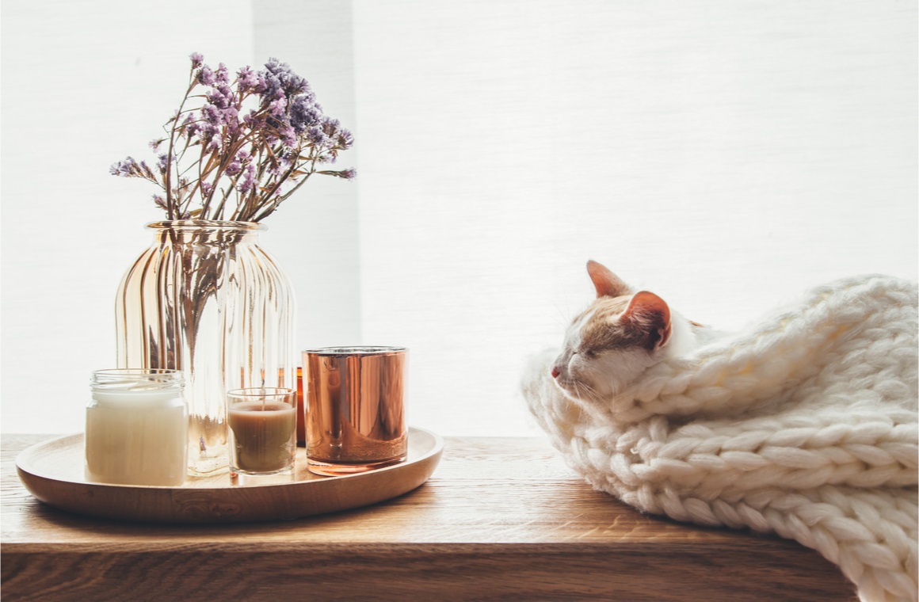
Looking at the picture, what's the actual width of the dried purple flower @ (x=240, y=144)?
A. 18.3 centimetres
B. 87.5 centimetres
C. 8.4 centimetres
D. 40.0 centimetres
A
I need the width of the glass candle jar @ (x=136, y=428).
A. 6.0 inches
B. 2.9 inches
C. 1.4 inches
B
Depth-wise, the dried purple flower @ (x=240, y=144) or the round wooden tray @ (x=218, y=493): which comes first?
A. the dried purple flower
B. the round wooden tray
B
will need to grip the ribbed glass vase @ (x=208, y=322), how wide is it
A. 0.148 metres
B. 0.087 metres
A
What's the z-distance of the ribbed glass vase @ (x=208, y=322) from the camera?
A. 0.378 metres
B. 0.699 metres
B
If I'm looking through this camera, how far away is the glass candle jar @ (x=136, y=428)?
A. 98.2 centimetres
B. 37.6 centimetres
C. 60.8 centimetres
C
